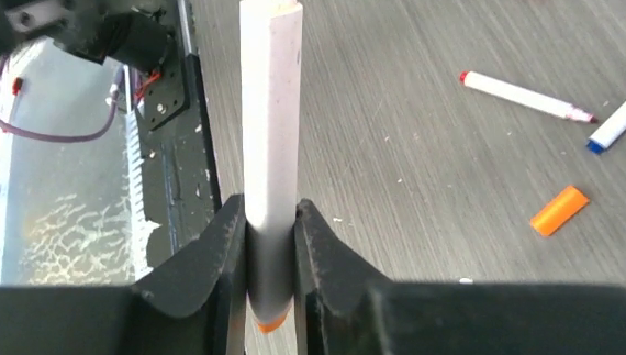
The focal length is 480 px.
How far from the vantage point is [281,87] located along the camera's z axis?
3.78 inches

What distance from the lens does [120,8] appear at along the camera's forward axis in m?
0.189

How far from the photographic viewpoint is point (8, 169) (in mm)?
786

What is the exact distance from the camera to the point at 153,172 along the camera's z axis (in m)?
0.518

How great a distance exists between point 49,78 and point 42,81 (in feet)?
0.088

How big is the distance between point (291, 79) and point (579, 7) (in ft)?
0.899

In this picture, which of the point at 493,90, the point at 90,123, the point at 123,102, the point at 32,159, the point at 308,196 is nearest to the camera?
the point at 493,90

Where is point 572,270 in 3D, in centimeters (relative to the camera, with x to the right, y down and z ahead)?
(14.1, 5.0, 27.0)

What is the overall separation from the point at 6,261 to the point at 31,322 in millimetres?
820

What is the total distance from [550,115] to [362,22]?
17.1 cm

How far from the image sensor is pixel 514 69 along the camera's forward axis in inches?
12.26

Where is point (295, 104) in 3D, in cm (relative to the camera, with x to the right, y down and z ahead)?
(-0.4, -1.6, 10.1)

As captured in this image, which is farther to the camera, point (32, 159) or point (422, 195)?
point (32, 159)

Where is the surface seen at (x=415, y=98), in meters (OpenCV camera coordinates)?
(0.074, -0.058, 0.350)

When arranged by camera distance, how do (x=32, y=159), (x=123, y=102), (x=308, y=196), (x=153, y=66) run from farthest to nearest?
(x=32, y=159)
(x=123, y=102)
(x=153, y=66)
(x=308, y=196)

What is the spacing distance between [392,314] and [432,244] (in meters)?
0.297

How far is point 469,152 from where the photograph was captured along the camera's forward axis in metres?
0.318

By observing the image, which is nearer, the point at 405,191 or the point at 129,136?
the point at 405,191

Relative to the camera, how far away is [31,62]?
0.843 m

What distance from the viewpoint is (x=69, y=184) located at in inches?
24.94

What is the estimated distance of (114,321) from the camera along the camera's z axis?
3.6 cm

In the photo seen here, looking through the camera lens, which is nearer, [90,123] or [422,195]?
[422,195]

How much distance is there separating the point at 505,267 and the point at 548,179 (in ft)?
0.187
